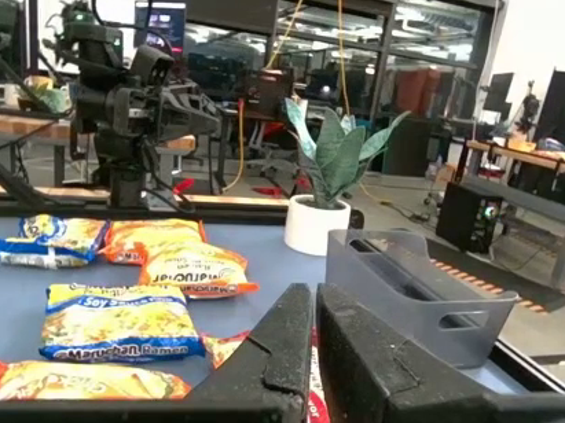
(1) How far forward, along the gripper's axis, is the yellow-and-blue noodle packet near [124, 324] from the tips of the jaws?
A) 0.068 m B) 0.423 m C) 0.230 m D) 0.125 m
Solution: C
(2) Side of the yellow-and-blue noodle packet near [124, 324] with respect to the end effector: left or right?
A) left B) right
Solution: A
